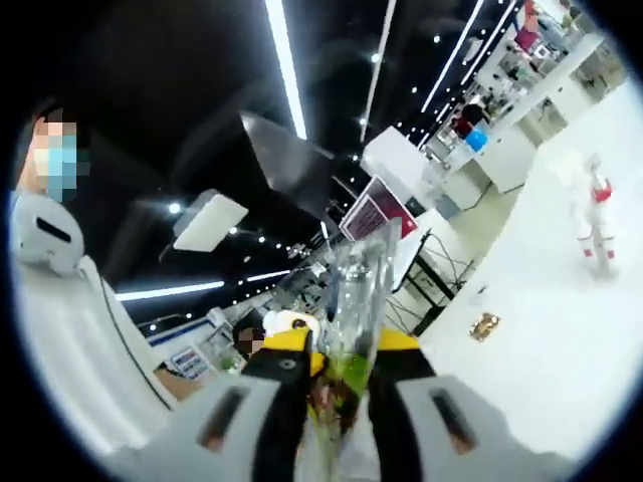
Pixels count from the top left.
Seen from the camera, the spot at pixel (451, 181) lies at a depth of 127.3 in.
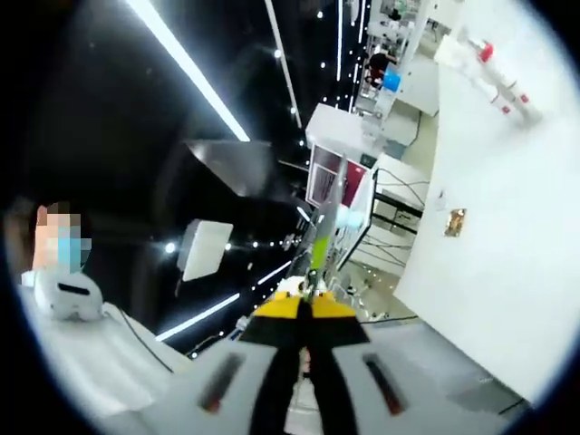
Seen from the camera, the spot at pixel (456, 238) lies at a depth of 11.4 in.
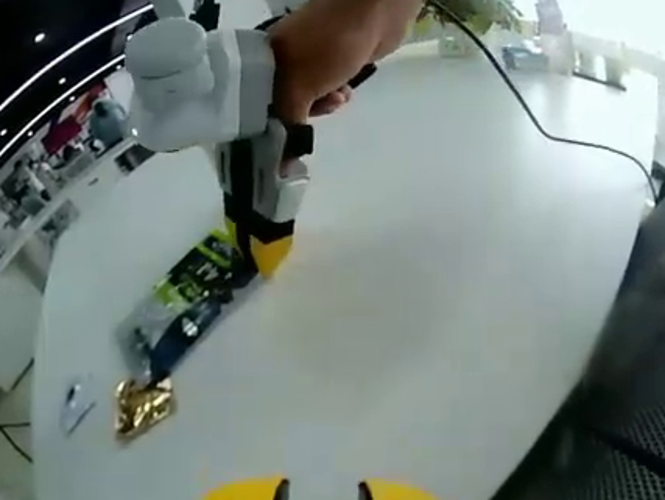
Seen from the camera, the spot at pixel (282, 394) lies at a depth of 7.1 in.
